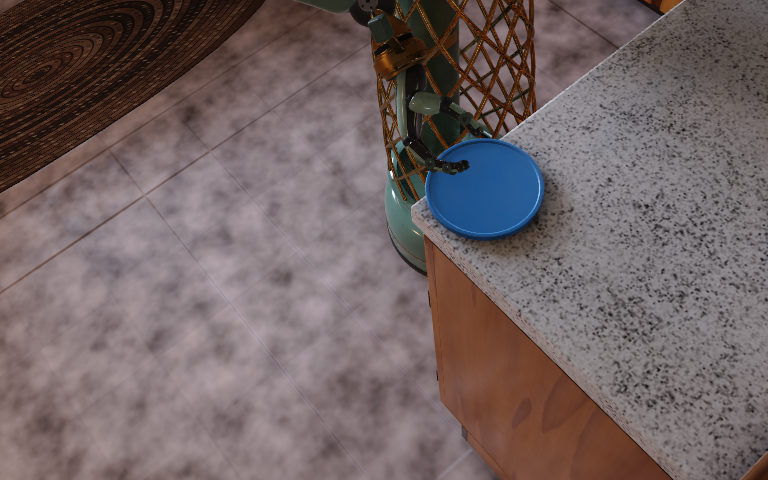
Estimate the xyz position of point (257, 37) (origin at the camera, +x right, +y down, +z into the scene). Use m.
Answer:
(-0.414, -0.663, 2.404)

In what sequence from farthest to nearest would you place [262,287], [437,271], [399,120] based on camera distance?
[262,287], [437,271], [399,120]

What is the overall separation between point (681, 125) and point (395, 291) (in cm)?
103.8

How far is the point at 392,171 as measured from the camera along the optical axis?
5.753 feet

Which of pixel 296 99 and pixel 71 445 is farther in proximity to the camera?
pixel 296 99

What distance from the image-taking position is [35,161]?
2237mm

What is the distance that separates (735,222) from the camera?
2.983 feet

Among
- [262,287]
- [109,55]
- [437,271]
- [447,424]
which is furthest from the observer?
[109,55]

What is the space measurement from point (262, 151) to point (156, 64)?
53.0 centimetres

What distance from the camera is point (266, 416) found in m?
1.785

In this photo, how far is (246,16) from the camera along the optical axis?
245.1cm

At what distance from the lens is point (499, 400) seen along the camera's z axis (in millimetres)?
1217

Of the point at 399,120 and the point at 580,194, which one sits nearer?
the point at 399,120

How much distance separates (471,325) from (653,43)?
1.590 ft

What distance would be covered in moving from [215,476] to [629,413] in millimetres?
1191

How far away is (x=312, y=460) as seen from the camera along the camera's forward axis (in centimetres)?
172.3

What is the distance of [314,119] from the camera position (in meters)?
2.216

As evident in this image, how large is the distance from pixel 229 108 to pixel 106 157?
0.397m

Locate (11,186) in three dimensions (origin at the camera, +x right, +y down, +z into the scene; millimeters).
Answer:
(-1117, -160, 2202)

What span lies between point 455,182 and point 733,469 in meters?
0.462

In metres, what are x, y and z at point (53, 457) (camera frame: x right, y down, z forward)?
(-0.804, 0.529, 1.787)

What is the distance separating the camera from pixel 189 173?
2.163 m

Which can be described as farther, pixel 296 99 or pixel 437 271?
pixel 296 99
